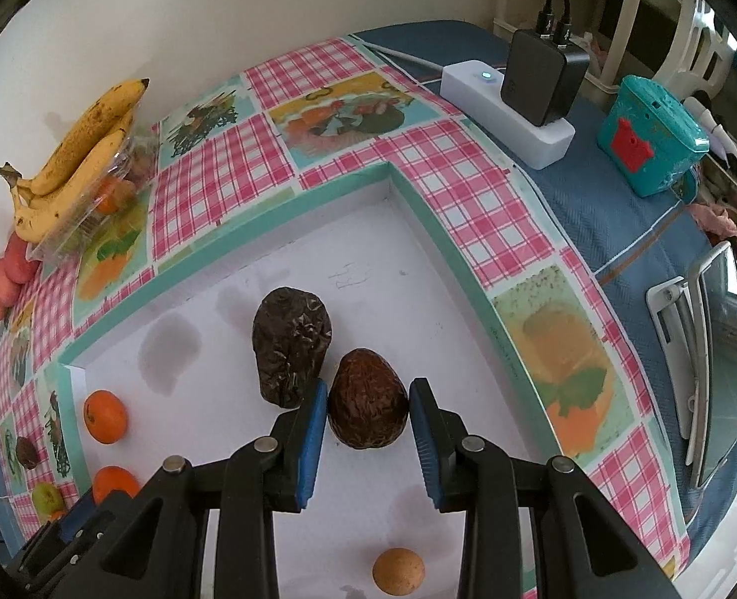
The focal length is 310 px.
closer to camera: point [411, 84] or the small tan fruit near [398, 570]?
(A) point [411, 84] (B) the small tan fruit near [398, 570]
(B) the small tan fruit near [398, 570]
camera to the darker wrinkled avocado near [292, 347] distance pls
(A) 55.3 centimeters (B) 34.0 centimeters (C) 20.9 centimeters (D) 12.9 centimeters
(D) 12.9 centimeters
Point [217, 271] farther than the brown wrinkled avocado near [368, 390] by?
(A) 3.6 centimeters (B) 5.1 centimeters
(B) 5.1 centimeters
